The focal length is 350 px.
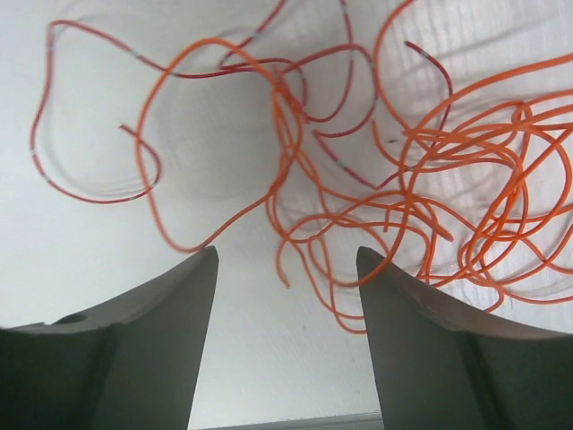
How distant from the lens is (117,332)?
66 mm

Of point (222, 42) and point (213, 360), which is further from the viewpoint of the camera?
point (213, 360)

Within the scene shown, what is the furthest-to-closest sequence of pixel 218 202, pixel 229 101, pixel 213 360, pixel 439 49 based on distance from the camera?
pixel 213 360
pixel 218 202
pixel 229 101
pixel 439 49

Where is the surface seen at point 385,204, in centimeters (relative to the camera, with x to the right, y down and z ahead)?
(4.7, -0.7, 16.6)

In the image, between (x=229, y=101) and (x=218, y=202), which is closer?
(x=229, y=101)

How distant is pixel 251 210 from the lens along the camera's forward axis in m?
0.179

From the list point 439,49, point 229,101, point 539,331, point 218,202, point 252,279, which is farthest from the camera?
point 252,279

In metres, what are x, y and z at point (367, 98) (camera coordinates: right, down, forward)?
(0.034, -0.051, 0.146)

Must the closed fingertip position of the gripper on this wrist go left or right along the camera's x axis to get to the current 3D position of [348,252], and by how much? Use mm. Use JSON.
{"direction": "right", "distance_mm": 33}

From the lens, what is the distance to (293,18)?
0.449ft

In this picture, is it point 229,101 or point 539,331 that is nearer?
point 539,331

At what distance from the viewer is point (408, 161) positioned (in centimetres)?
15.5

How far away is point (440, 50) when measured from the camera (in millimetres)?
134

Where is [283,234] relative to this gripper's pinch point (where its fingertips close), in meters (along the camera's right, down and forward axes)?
(-0.001, -0.010, 0.034)

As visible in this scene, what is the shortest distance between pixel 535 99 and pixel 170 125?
0.156 meters

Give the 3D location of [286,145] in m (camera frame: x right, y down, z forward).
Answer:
(0.000, -0.034, 0.161)

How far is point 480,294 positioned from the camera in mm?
182

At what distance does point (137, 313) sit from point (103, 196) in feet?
0.439

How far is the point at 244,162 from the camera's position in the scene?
0.168 meters

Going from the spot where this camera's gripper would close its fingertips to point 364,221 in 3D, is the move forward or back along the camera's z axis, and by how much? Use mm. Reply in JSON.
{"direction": "forward", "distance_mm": 23}

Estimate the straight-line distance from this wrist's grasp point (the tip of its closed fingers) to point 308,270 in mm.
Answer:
45

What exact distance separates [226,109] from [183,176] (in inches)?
1.65

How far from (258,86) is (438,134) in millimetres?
80

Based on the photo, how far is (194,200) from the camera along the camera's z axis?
7.18 inches

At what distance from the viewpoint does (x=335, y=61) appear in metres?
0.141

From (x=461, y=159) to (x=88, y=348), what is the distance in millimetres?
151

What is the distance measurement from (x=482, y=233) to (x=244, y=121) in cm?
12.2
